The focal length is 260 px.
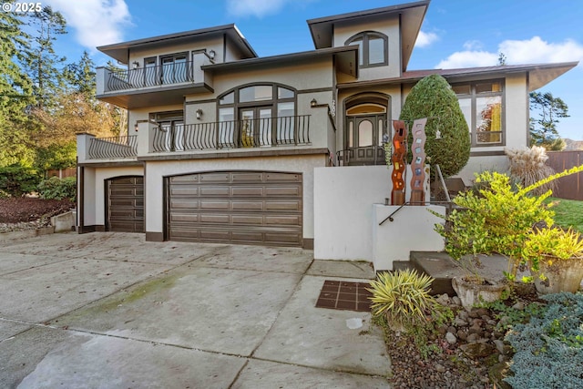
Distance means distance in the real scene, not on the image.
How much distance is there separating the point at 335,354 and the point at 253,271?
9.93 ft

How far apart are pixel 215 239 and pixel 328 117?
5.00m

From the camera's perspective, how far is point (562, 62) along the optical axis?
794 cm

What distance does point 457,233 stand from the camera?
2.95 meters

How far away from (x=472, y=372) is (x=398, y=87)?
905 cm

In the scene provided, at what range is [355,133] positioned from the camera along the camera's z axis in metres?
9.89

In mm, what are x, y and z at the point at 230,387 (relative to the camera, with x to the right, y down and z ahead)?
(-501, 1573, 2090)

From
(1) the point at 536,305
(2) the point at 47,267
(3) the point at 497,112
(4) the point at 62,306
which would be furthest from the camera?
(3) the point at 497,112

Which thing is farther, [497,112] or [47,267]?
[497,112]

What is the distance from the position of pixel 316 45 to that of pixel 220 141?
6046 mm

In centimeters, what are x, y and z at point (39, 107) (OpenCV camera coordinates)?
(-1781, -618, 1814)

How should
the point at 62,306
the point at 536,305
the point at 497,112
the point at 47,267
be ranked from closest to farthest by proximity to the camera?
1. the point at 536,305
2. the point at 62,306
3. the point at 47,267
4. the point at 497,112

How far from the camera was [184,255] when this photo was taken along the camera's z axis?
660cm

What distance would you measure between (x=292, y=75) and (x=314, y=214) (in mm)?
5093

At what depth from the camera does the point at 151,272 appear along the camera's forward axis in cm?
518

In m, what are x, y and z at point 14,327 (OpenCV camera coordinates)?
(-3.35, 1.61, 3.10)

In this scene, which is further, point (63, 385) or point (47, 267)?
point (47, 267)

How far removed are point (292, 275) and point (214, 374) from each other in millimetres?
2800

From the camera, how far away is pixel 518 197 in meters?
2.77

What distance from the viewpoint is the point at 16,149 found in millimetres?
15227

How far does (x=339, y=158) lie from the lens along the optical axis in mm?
9148

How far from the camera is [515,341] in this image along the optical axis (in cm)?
211

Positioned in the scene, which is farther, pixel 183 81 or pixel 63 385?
pixel 183 81
